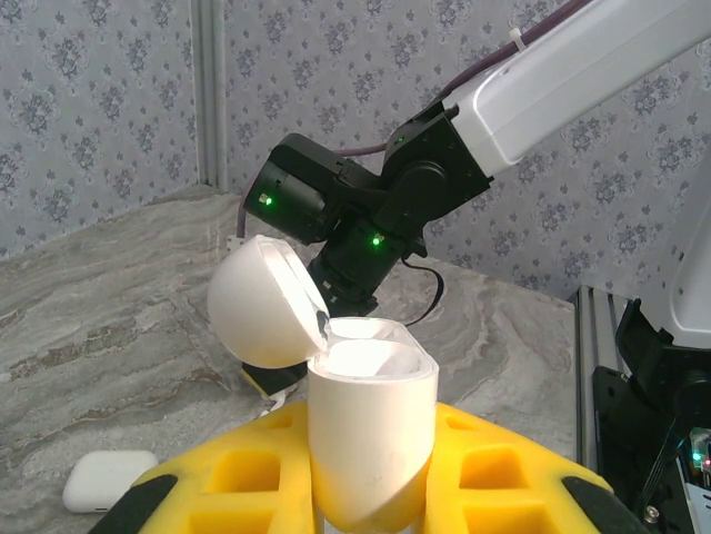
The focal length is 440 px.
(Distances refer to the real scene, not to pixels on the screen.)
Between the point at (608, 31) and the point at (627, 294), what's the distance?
55.4 centimeters
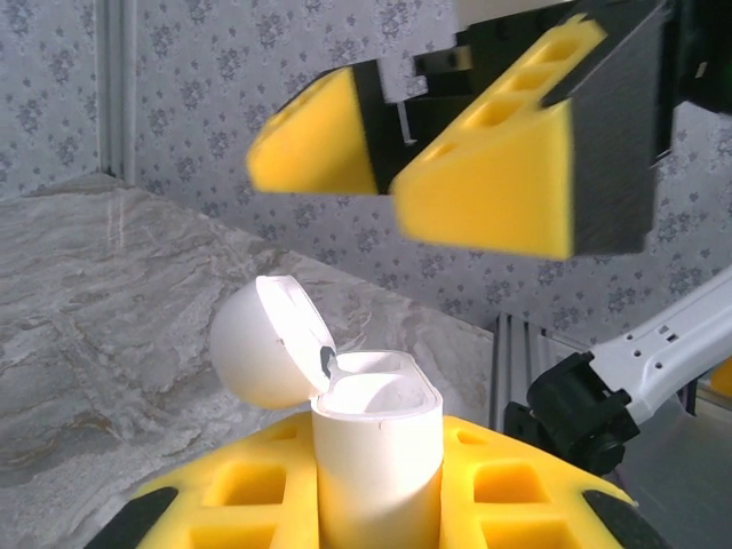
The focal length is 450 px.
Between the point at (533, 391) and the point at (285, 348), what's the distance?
40.8 centimeters
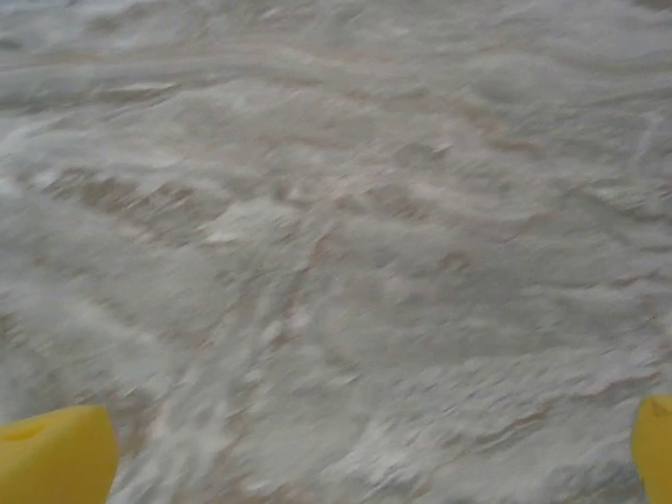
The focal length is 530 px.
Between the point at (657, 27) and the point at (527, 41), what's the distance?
9.6 centimeters
